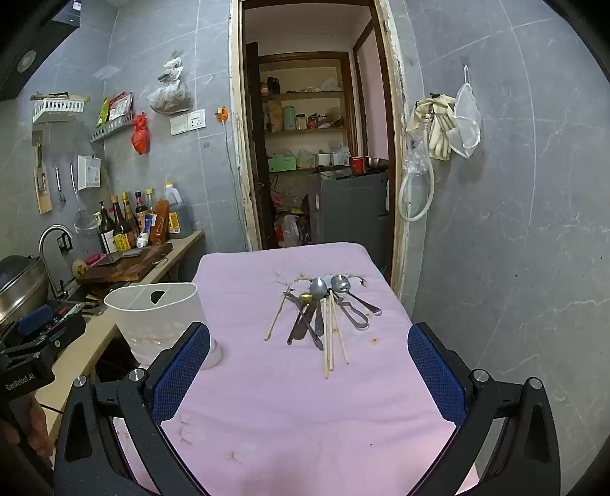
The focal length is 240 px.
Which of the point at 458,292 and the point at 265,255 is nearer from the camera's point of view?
the point at 265,255

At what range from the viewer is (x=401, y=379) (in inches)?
10.53

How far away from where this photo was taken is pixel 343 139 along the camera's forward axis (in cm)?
216.6

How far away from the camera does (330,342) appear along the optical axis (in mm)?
355

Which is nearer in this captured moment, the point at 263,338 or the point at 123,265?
the point at 263,338

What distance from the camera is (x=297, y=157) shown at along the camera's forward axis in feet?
7.101

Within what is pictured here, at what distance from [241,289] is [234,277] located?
2.53 inches

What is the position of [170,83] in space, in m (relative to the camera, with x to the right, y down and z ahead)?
(-0.574, -0.712, 0.692)

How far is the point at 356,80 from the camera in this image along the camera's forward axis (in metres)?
1.708

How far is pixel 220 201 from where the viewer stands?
3.226 feet

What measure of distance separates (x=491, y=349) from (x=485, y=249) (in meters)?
0.352

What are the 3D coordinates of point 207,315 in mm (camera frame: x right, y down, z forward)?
(-203, 138, 445)

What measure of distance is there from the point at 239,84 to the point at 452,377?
3.626 ft

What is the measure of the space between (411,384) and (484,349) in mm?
634

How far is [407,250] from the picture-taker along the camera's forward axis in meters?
1.102

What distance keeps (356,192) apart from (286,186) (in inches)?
40.68

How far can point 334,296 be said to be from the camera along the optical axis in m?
0.483

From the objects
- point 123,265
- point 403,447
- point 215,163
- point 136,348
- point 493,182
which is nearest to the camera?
point 403,447

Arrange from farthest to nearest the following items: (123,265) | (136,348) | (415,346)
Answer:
1. (123,265)
2. (136,348)
3. (415,346)

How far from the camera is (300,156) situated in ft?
7.104

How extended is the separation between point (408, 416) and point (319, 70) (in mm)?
2603

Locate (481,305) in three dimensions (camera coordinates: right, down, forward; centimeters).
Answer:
(63.0, 19.7, 64.7)

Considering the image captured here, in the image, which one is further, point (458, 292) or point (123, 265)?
point (458, 292)
